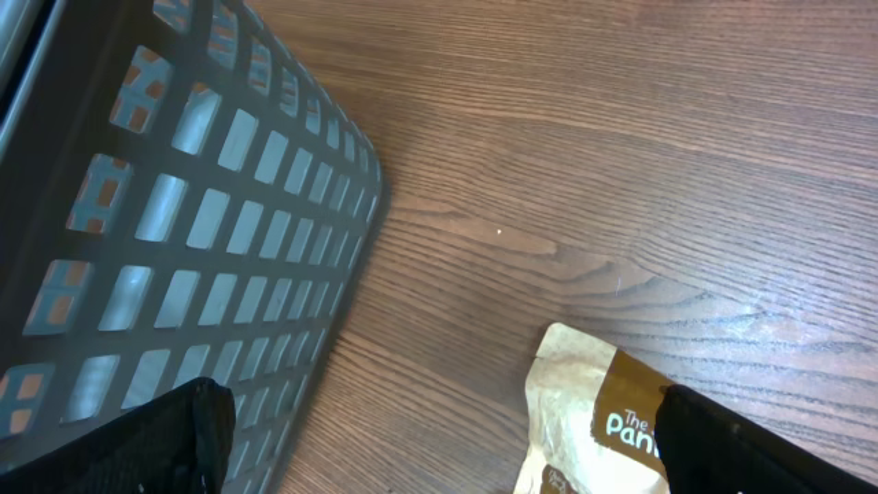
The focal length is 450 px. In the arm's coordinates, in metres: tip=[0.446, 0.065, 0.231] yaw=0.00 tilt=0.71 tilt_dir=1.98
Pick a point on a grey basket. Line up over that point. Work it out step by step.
Grey basket: pixel (196, 199)
Where the gripper would land: (540, 355)
Offset right in the image ≈ -0.117 m
Offset up in the image ≈ 0.066 m
Image right, in the arm's axes = (cos(yaw), sin(yaw)) = (cos(0.00), sin(0.00)) = (1.000, 0.000)
Image up, in the arm's axes = (-sin(yaw), cos(yaw)) = (0.000, 1.000)
Move = offset right × image right + offset up × image up = -0.117 × (1.000, 0.000) + 0.066 × (0.000, 1.000) = (-0.117, 0.066) m
Goal = tip + move = (0.446, 0.065) + (-0.117, 0.066) = (0.329, 0.131) m
Distance to move = √((-0.117)² + 0.066²) = 0.134 m
Lined up to begin with (within 0.02 m)? 0.134 ≥ 0.02, so no
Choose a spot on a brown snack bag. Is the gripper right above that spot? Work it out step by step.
Brown snack bag: pixel (593, 390)
Where the gripper would land: (540, 355)
Offset right in the image ≈ 0.032 m
Offset up in the image ≈ -0.019 m
Image right, in the arm's axes = (cos(yaw), sin(yaw)) = (cos(0.00), sin(0.00)) = (1.000, 0.000)
Image up, in the arm's axes = (-sin(yaw), cos(yaw)) = (0.000, 1.000)
Move = offset right × image right + offset up × image up = 0.032 × (1.000, 0.000) + (-0.019) × (0.000, 1.000) = (0.032, -0.019) m
Goal = tip + move = (0.446, 0.065) + (0.032, -0.019) = (0.478, 0.046) m
Distance to move = √(0.032² + (-0.019)²) = 0.037 m
Lined up (within 0.02 m)? 0.037 ≥ 0.02, so no
